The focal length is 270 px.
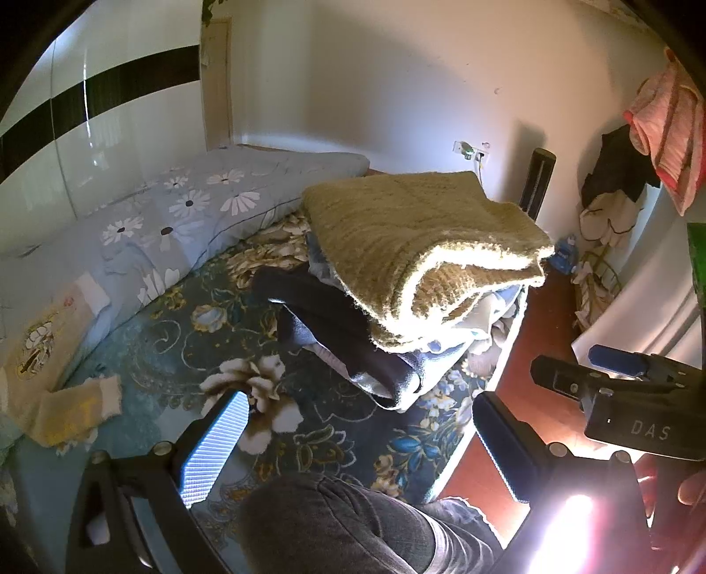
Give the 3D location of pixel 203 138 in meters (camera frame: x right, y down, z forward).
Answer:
(-1.009, -1.111, 1.323)

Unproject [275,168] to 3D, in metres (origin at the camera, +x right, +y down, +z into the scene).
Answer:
(-0.272, -0.464, 0.797)

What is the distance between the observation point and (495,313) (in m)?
0.259

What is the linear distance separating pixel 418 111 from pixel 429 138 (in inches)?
6.11

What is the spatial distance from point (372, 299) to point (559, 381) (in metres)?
0.118

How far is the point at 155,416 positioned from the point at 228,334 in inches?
7.42

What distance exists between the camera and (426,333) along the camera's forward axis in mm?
178

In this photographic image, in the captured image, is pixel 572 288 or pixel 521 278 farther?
pixel 572 288

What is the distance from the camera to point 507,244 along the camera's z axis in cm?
18.1

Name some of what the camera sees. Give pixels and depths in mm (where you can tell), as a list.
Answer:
- dark floral cover (185, 345): 395 mm
- small yellow garment (48, 375)
- light blue daisy quilt (176, 217): 610 mm
- folded tan knit sweater (419, 247): 136 mm

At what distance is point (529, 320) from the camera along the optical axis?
3.418 feet

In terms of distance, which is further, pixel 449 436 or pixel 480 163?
pixel 480 163

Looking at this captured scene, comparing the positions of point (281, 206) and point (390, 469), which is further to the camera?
point (281, 206)

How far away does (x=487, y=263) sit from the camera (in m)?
0.173

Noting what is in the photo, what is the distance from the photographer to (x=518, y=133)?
86.7 centimetres

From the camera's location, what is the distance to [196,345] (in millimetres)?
397

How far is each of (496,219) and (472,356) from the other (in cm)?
24.8

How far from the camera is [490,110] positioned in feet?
2.861
